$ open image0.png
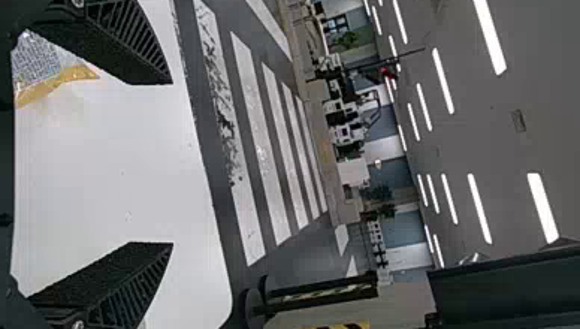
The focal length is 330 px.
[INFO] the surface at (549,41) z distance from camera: 2.73 m.
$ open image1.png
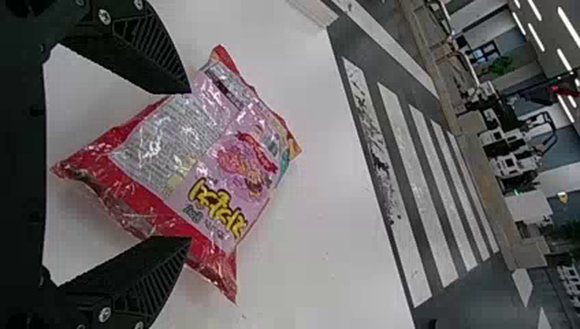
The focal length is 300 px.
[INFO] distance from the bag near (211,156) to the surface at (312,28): 0.53 m.
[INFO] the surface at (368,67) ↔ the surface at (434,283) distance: 2.32 m.
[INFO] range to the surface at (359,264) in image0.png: 9.36 m.
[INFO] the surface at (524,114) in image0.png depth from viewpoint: 3.47 m.
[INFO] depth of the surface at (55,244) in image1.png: 0.21 m.
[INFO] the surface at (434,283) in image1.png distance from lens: 2.60 m.
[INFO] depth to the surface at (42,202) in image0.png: 0.31 m.
